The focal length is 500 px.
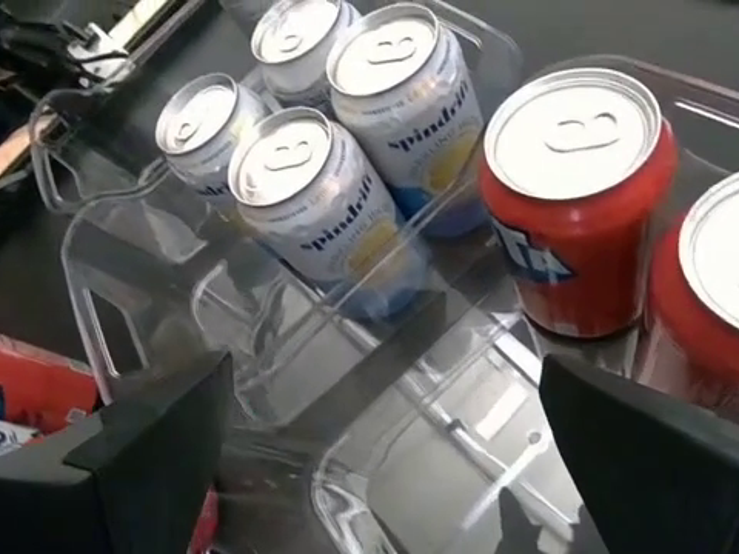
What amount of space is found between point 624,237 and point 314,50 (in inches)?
6.85

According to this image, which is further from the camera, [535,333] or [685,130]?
[535,333]

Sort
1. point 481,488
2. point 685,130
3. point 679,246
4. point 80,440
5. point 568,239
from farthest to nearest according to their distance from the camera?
point 481,488
point 685,130
point 568,239
point 679,246
point 80,440

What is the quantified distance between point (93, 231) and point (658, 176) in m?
0.314

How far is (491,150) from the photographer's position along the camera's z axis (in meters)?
0.180

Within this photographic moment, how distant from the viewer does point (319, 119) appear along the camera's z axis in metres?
0.228

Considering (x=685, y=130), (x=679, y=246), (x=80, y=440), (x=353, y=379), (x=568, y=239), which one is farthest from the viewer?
(x=353, y=379)

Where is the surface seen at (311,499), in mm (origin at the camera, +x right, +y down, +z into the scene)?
(-33, 127, 281)

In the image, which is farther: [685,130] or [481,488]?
[481,488]

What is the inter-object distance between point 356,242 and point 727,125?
5.89 inches

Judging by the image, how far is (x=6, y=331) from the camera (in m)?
0.475

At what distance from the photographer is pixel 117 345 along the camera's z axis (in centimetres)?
26.9

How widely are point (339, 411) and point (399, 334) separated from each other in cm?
5.9

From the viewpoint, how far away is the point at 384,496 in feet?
0.874

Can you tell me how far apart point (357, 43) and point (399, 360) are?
0.174 meters

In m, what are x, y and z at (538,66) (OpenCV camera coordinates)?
(0.120, -0.150, 0.360)

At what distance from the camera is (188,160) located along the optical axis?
0.870 ft

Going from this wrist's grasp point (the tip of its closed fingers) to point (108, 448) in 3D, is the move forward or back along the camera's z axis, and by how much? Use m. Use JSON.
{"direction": "back", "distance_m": 0.049}

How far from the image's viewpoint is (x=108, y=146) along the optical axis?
1.803ft

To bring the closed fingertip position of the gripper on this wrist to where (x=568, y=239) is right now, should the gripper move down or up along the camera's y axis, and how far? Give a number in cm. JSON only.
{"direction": "up", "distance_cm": 3.2}

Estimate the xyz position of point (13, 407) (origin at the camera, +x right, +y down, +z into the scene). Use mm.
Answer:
(-238, 87, 316)

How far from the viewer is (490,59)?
0.235m

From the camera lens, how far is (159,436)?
7.0 centimetres

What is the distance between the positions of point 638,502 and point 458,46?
0.676 feet

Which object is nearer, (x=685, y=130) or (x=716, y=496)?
(x=716, y=496)

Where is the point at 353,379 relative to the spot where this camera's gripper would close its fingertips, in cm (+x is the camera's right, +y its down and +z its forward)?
(-1.4, 4.3, 19.4)

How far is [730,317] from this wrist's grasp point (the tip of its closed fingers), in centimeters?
8.9
